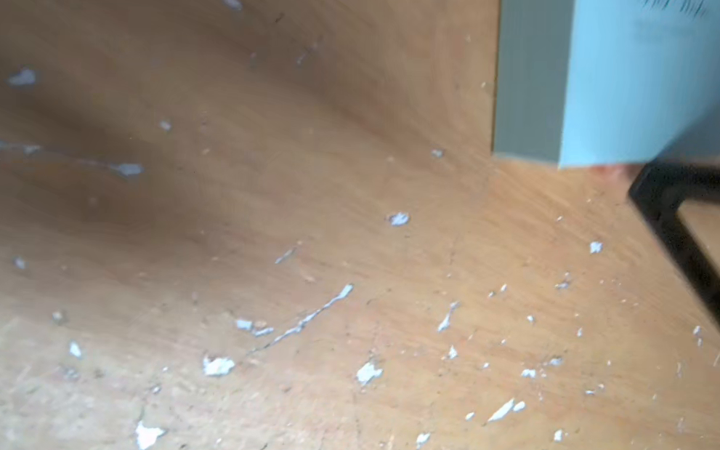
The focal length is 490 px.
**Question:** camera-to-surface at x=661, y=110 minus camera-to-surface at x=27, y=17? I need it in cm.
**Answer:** 3.2 centimetres

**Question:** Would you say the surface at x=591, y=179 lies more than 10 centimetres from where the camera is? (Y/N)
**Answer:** Y

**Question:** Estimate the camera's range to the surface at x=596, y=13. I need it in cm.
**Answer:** 13.8 centimetres

